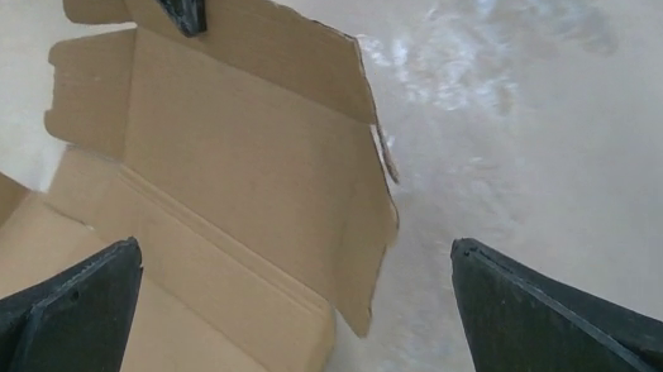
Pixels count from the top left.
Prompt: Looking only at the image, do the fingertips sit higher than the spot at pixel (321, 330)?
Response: yes

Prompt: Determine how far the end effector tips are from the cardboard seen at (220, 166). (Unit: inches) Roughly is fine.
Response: 6 in

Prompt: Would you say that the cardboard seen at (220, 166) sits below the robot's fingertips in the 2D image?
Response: no

